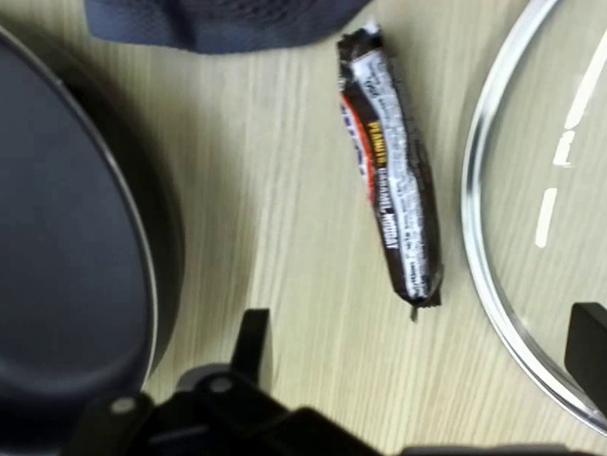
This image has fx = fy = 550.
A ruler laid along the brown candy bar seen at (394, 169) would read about 5.3 in.
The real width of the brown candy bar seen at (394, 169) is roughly 1.2 in.
